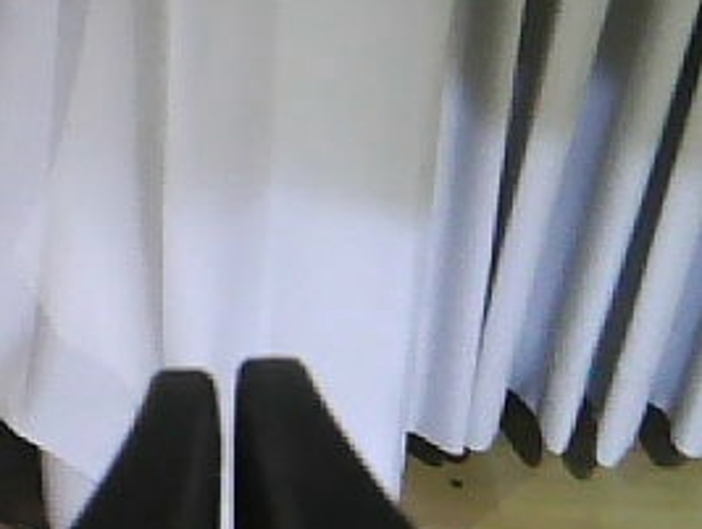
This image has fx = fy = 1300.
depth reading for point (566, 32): 1.18 m
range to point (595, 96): 1.27 m
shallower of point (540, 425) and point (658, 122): point (658, 122)
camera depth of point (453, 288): 1.33 m
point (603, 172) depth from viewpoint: 1.30 m
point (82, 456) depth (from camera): 1.20 m
